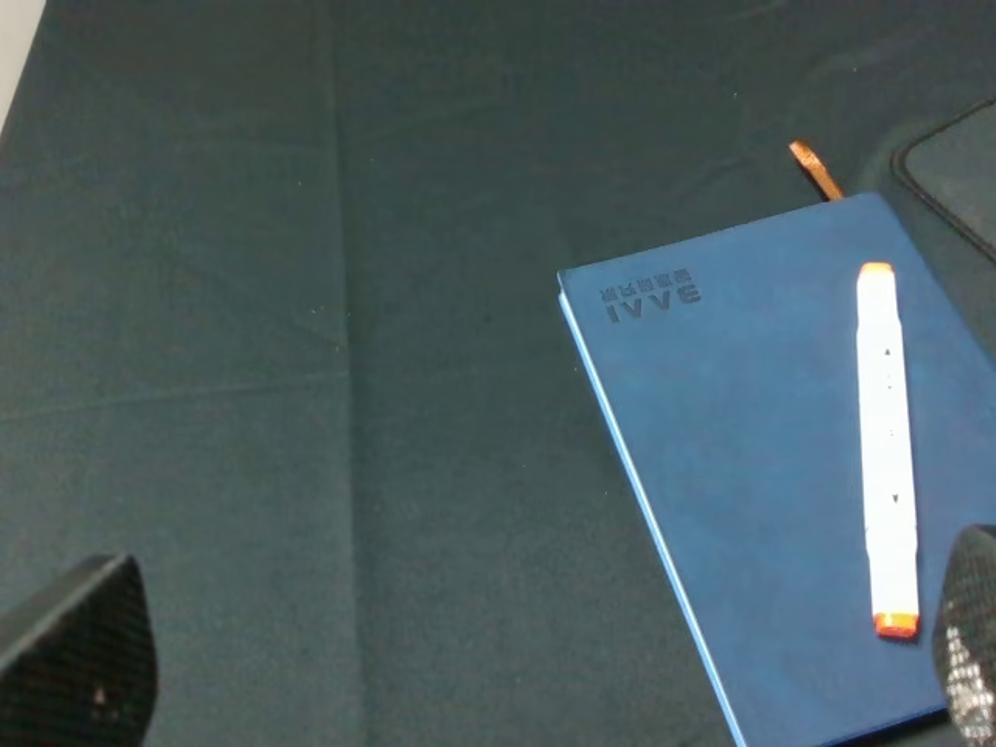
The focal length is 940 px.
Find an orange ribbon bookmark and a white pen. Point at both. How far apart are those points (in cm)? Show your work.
Orange ribbon bookmark: at (814, 167), depth ≈ 48.0 cm
White pen: at (889, 450), depth ≈ 37.7 cm
Offset across the image ≈ 13.4 cm
Depth offset = 48.0 − 37.7 = 10.3 cm
Total distance = √(offset across the image² + depth offset²) = √(13.4² + 10.3²) = 16.9 cm
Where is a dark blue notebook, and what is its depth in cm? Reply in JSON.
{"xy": [732, 434], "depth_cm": 38.8}
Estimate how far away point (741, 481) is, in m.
0.38
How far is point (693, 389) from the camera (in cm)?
40.2
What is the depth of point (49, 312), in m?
0.48
